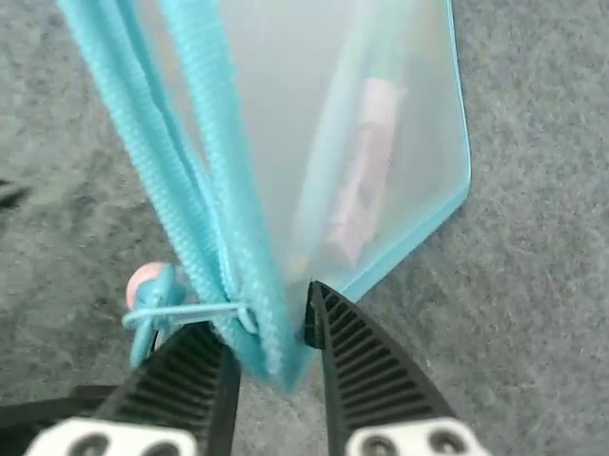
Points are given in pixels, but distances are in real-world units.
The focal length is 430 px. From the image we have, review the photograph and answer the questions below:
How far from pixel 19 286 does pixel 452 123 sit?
0.241 m

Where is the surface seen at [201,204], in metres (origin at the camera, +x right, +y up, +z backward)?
(-0.026, 0.006, -0.101)

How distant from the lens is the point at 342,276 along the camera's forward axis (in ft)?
0.620

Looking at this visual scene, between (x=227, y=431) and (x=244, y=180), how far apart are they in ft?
0.178

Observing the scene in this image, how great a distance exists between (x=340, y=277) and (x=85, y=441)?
12.9 centimetres

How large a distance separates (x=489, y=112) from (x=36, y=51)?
260 mm

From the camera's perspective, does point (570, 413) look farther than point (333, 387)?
Yes

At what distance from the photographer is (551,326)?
255 millimetres

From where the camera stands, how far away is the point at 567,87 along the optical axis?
28.3 centimetres

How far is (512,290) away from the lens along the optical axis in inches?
9.99

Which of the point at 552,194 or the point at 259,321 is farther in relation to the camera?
the point at 552,194

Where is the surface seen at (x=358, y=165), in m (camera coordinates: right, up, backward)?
(0.020, 0.028, -0.193)

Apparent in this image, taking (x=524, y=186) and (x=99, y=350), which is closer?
(x=99, y=350)

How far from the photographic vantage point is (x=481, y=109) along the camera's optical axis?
0.883 feet

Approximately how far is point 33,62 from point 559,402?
13.65 inches

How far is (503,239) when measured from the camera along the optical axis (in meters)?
0.257

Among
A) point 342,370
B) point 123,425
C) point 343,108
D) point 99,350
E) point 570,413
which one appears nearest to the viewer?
point 123,425

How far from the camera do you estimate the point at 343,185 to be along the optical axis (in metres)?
0.188

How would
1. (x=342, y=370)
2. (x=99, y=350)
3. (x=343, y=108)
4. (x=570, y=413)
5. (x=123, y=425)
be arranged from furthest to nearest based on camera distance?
(x=570, y=413) → (x=99, y=350) → (x=343, y=108) → (x=342, y=370) → (x=123, y=425)

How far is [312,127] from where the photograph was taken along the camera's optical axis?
0.177 metres

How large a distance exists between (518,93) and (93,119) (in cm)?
25.3

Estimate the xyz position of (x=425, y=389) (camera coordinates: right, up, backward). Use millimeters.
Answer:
(23, -32, -87)

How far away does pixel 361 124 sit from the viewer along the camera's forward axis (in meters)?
0.196
